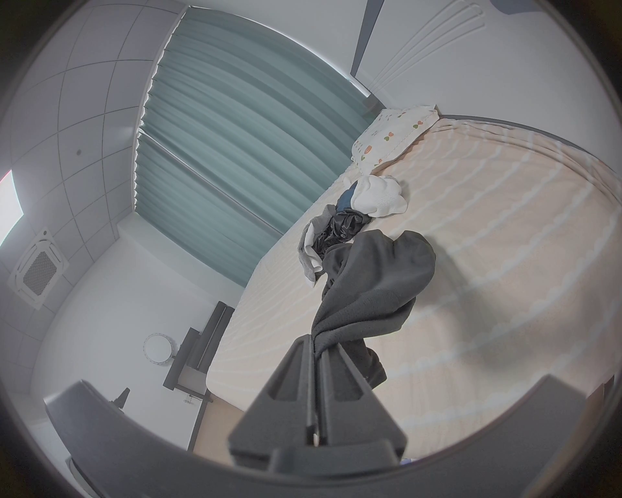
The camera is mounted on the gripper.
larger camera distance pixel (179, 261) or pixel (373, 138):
Pixel (179, 261).
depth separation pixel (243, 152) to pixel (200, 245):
3.3 ft.
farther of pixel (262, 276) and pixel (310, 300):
Pixel (262, 276).
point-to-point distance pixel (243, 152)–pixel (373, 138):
4.6 ft.
